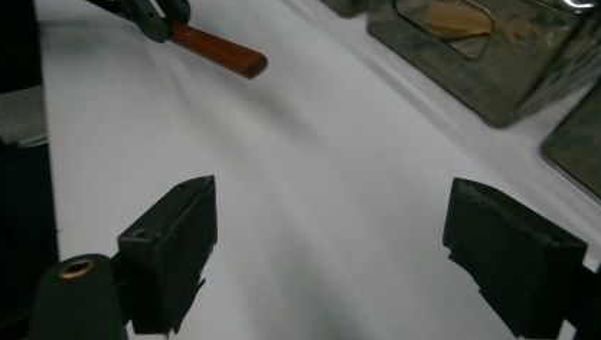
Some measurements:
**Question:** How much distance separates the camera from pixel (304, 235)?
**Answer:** 16.6cm

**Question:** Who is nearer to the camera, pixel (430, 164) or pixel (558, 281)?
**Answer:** Pixel (558, 281)

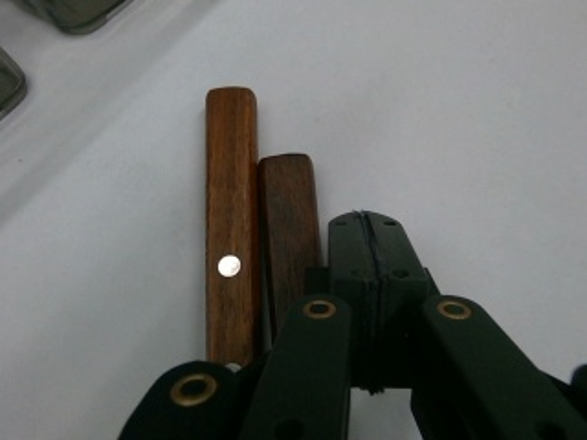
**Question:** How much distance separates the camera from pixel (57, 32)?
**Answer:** 16.1cm

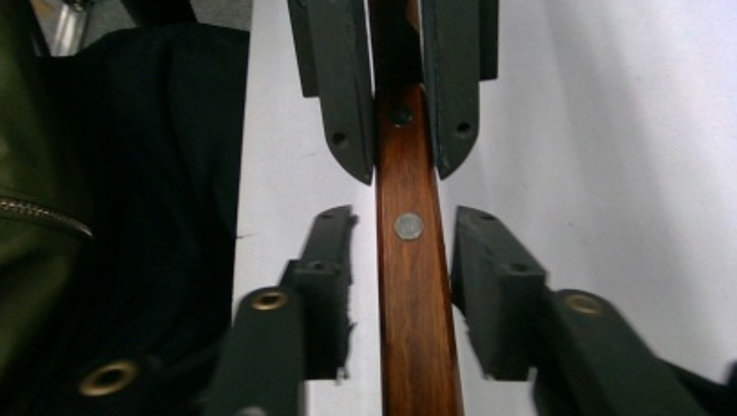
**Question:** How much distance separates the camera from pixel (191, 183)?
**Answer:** 25.3cm

